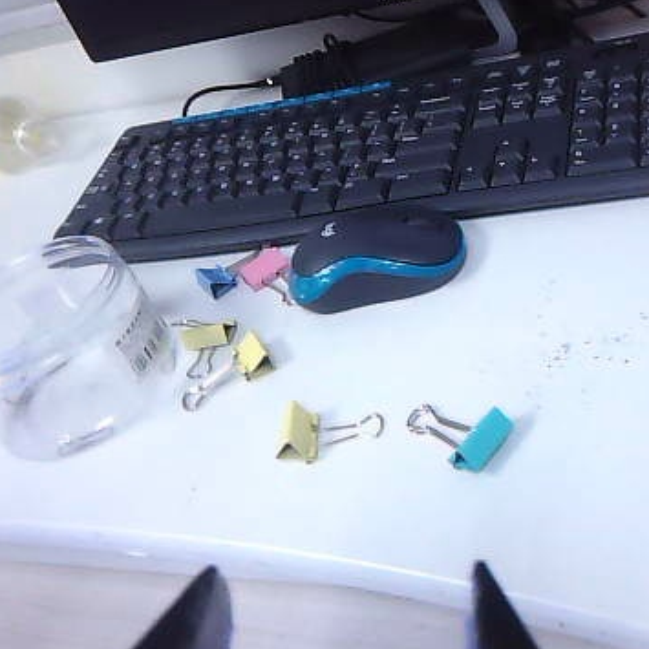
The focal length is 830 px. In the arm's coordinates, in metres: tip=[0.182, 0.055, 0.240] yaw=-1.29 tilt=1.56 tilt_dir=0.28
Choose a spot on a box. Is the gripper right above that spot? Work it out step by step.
Box: pixel (53, 346)
Where the gripper would land: below the image
Error right in the image ≈ -0.208 m
Error up in the image ≈ 0.241 m
Image right, in the arm's axes = (cos(yaw), sin(yaw)) = (cos(-1.29), sin(-1.29)) = (0.277, -0.961)
Image up, in the arm's axes = (-sin(yaw), cos(yaw)) = (0.961, 0.277)
Move = error right · image right + error up · image up = -0.208 · (0.277, -0.961) + 0.241 · (0.961, 0.277) = (0.174, 0.267) m
New position = tip + move = (0.182, 0.055) + (0.174, 0.267) = (0.356, 0.322) m
Length of the move = √(0.174² + 0.267²) = 0.319 m
Lined up (within 0.02 m)? 0.319 ≥ 0.02, so no
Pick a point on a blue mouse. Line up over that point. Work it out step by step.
Blue mouse: pixel (375, 258)
Where the gripper would land: below the image
Error right in the image ≈ -0.065 m
Error up in the image ≈ 0.295 m
Image right, in the arm's axes = (cos(yaw), sin(yaw)) = (cos(-1.29), sin(-1.29)) = (0.277, -0.961)
Image up, in the arm's axes = (-sin(yaw), cos(yaw)) = (0.961, 0.277)
Move = error right · image right + error up · image up = -0.065 · (0.277, -0.961) + 0.295 · (0.961, 0.277) = (0.265, 0.144) m
New position = tip + move = (0.182, 0.055) + (0.265, 0.144) = (0.447, 0.199) m
Length of the move = √(0.265² + 0.144²) = 0.302 m
Already lined up (within 0.02 m)? 0.302 ≥ 0.02, so no
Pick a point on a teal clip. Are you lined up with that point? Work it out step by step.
Teal clip: pixel (468, 437)
Where the gripper would land: below the image
Error right in the image ≈ -0.023 m
Error up in the image ≈ 0.179 m
Image right, in the arm's axes = (cos(yaw), sin(yaw)) = (cos(-1.29), sin(-1.29)) = (0.277, -0.961)
Image up, in the arm's axes = (-sin(yaw), cos(yaw)) = (0.961, 0.277)
Move = error right · image right + error up · image up = -0.023 · (0.277, -0.961) + 0.179 · (0.961, 0.277) = (0.166, 0.072) m
New position = tip + move = (0.182, 0.055) + (0.166, 0.072) = (0.348, 0.127) m
Length of the move = √(0.166² + 0.072²) = 0.181 m
Lined up (within 0.02 m)? 0.181 ≥ 0.02, so no
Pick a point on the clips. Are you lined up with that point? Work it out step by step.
Clips: pixel (255, 351)
Where the gripper would land: below the image
Error right in the image ≈ -0.134 m
Error up in the image ≈ 0.269 m
Image right, in the arm's axes = (cos(yaw), sin(yaw)) = (cos(-1.29), sin(-1.29)) = (0.277, -0.961)
Image up, in the arm's axes = (-sin(yaw), cos(yaw)) = (0.961, 0.277)
Move = error right · image right + error up · image up = -0.134 · (0.277, -0.961) + 0.269 · (0.961, 0.277) = (0.221, 0.203) m
New position = tip + move = (0.182, 0.055) + (0.221, 0.203) = (0.403, 0.258) m
Length of the move = √(0.221² + 0.203²) = 0.300 m
Lined up (within 0.02 m)? 0.300 ≥ 0.02, so no
